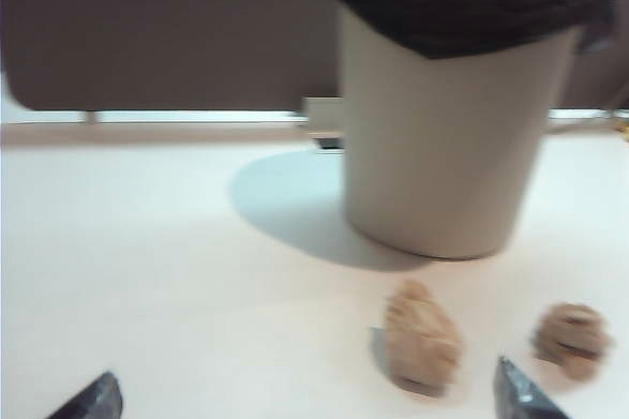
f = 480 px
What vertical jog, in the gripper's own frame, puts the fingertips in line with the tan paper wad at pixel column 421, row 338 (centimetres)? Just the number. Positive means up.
-16.1
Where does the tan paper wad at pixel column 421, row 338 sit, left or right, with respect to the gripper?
right
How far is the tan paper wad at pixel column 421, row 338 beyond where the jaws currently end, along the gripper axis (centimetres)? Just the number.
16.6
